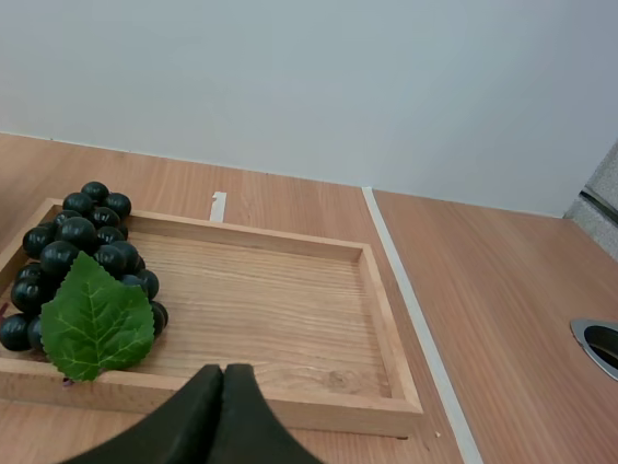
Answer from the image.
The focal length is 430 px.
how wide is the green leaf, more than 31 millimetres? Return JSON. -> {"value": true}
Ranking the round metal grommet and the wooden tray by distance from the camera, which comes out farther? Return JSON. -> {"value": "round metal grommet"}
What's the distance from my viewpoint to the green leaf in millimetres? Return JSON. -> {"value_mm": 210}
